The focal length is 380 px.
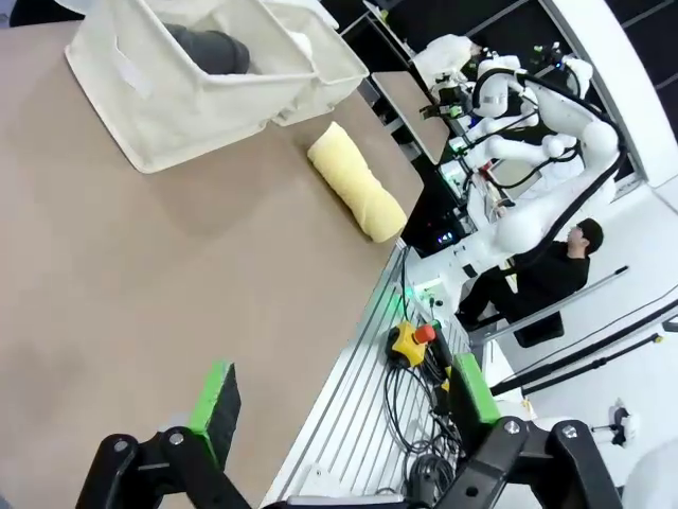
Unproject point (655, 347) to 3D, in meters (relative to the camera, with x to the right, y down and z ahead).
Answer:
(2.162, 0.589, 1.943)

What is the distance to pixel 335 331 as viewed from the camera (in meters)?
0.50

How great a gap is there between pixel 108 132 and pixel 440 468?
0.86m

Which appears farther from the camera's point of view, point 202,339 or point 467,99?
point 467,99

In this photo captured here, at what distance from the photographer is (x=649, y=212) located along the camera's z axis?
2.93 metres

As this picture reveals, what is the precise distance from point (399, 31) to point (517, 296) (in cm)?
310.4

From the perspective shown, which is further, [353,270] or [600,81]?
[600,81]

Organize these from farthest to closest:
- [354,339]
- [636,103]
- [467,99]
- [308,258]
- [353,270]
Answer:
[636,103]
[467,99]
[354,339]
[353,270]
[308,258]

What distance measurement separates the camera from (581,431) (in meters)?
0.08

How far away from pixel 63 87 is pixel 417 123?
196.9 cm

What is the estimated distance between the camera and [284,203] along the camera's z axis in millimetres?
544

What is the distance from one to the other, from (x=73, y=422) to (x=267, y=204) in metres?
0.37

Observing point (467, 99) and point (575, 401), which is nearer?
point (467, 99)

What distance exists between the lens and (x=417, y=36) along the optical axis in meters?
3.62

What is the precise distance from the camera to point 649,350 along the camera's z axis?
1.96 meters

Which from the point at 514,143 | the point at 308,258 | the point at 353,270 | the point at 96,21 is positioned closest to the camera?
the point at 96,21

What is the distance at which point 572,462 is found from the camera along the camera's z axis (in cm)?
7.4

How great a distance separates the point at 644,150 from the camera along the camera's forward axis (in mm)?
3146

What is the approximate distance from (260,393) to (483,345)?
1068 millimetres

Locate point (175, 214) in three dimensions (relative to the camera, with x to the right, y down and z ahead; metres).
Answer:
(-0.174, -0.049, 0.383)

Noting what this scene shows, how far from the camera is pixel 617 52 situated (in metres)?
2.77

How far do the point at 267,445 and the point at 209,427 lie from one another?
274 millimetres

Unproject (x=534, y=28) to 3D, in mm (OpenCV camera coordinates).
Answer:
(2043, -2431, 3132)
